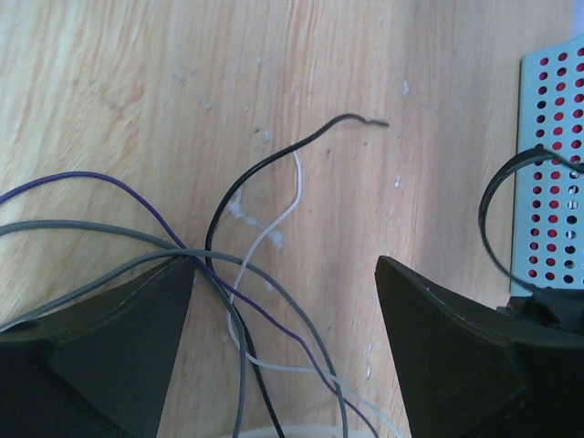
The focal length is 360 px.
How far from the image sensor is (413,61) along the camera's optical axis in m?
0.26

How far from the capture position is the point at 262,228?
180 mm

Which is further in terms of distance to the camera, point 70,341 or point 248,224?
point 248,224

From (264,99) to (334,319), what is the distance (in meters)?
0.13

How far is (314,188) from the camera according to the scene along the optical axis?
201 mm

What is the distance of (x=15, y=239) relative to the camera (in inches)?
4.56

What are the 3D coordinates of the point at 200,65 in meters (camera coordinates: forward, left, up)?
(0.154, 0.041, 0.067)

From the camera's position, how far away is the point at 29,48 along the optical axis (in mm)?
117

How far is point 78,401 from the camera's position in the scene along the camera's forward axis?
70 millimetres

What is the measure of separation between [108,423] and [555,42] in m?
0.61

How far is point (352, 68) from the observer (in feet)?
0.71

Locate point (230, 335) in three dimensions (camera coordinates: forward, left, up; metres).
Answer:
(0.172, 0.031, -0.055)

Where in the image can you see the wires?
[252, 267]

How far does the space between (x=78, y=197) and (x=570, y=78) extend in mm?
440

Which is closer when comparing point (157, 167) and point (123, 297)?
point (123, 297)

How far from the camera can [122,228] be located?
0.14 meters

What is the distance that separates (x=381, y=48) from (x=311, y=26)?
0.06 m

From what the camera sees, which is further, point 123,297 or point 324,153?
point 324,153
